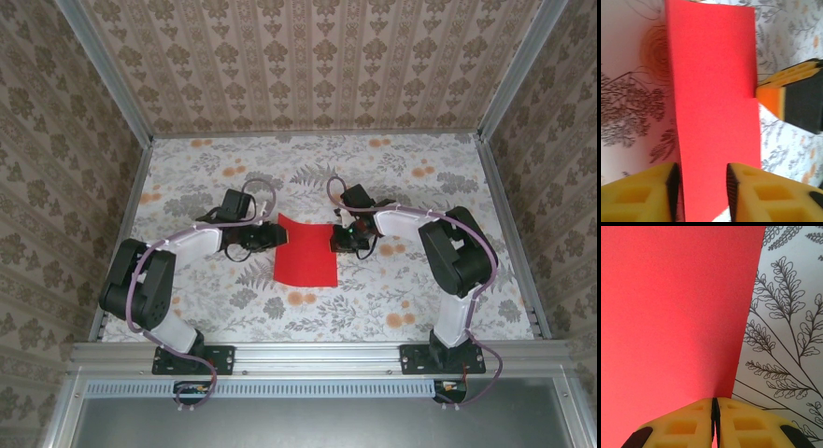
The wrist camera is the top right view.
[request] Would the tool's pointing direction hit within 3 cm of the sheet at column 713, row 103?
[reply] yes
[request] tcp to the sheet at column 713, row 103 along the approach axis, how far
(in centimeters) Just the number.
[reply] 8.7
